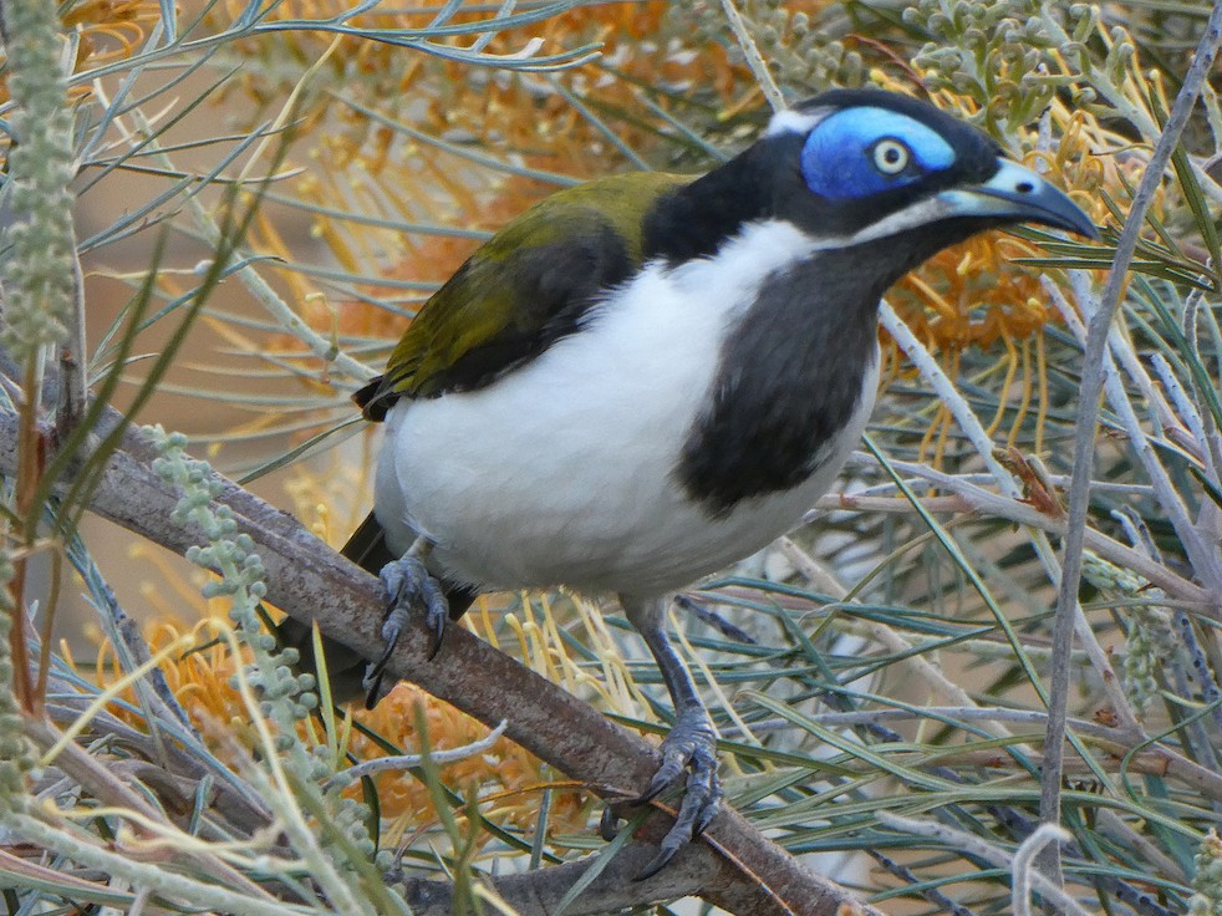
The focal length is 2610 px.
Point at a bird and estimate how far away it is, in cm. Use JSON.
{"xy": [662, 382], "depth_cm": 47.2}
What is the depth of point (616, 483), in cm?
47.4
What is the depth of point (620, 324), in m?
0.485
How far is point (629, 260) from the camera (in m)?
0.501
